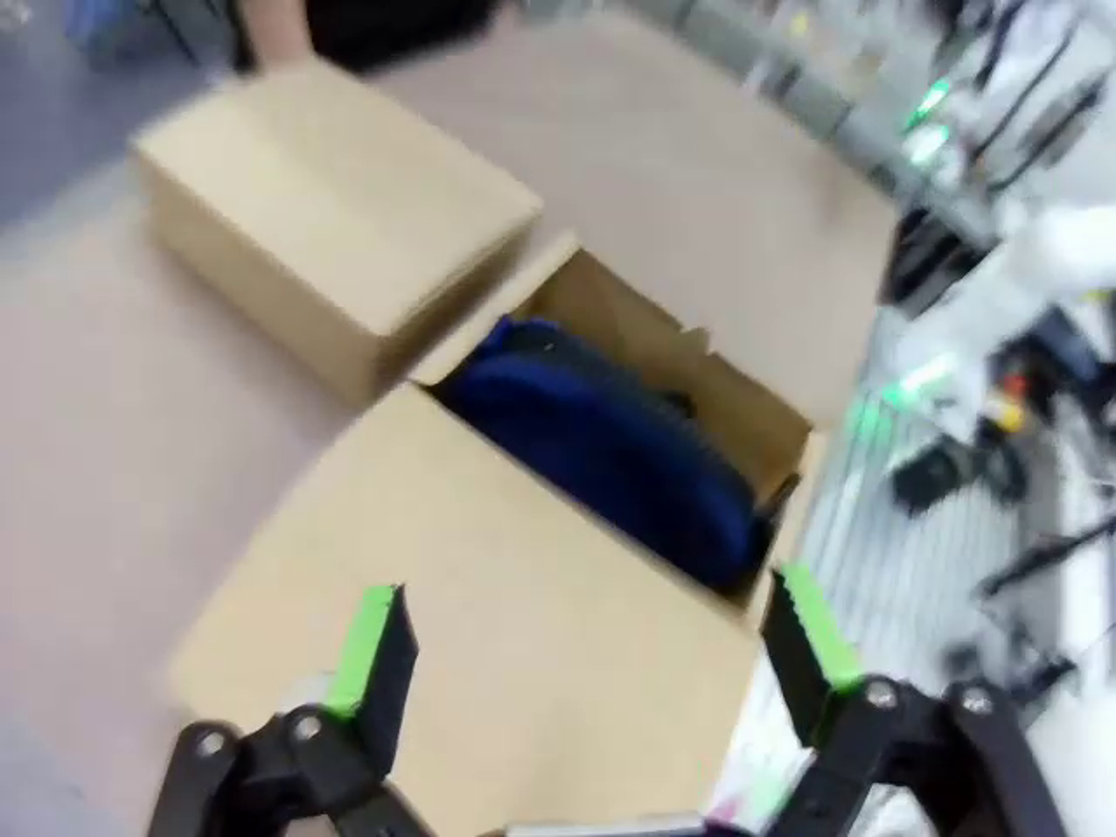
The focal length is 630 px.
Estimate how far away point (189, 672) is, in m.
0.227
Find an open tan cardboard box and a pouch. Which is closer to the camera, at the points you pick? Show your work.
Open tan cardboard box: pixel (523, 644), depth ~ 27.8 cm
Pouch: pixel (593, 443), depth ~ 35.7 cm
Compare the depths: 27.8 < 35.7
Answer: open tan cardboard box
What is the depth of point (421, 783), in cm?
23.0
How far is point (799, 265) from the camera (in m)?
0.690
